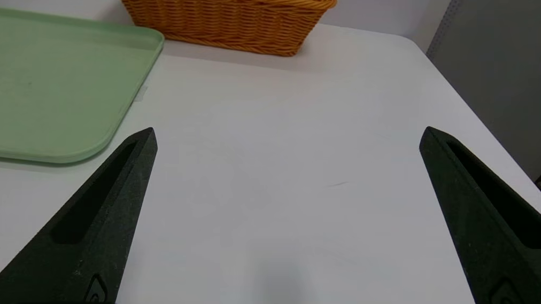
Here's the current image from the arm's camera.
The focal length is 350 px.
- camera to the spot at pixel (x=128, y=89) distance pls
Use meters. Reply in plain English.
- The spot at pixel (x=128, y=89) has a depth from the camera of 0.352 meters.
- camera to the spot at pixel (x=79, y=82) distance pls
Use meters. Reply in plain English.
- The spot at pixel (x=79, y=82) has a depth from the camera of 0.347 meters.
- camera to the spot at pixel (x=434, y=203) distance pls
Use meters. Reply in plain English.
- The spot at pixel (x=434, y=203) has a depth from the camera of 0.301 meters.
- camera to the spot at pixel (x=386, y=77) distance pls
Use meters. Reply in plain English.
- The spot at pixel (x=386, y=77) has a depth from the camera of 0.482 meters.
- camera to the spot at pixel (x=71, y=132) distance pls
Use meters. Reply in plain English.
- The spot at pixel (x=71, y=132) has a depth from the camera of 0.290 meters.
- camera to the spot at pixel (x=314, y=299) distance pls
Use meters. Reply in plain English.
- The spot at pixel (x=314, y=299) has a depth from the camera of 0.214 meters.
